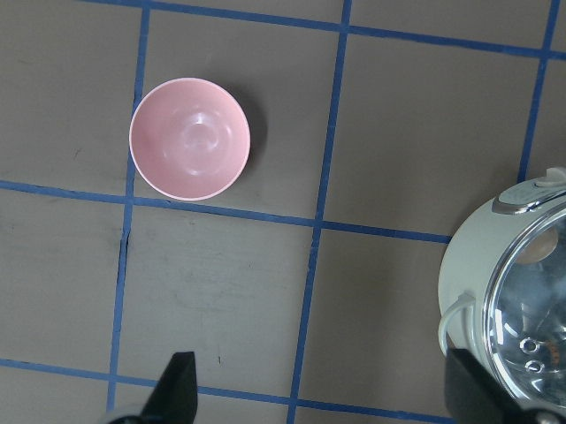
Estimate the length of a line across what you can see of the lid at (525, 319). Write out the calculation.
Actual span ≈ 16.5 cm
Edge pixels: (525, 231), (525, 397)
Span in the image = 397 - 231 = 166 px
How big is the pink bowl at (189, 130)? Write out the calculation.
Actual span ≈ 13.5 cm
Edge pixels: (189, 78), (189, 200)
Span in the image = 200 - 78 = 122 px
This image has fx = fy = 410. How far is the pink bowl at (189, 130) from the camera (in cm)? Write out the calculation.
Depth = focal length × actual span / span in the image = 410 × 13.5 / 122 = 45.4 cm
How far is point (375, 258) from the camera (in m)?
0.519
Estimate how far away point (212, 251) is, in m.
0.523
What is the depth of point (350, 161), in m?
0.508
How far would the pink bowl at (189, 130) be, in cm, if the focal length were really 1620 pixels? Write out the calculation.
Depth = focal length × actual span / span in the image = 1620 × 13.5 / 122 = 179.3 cm
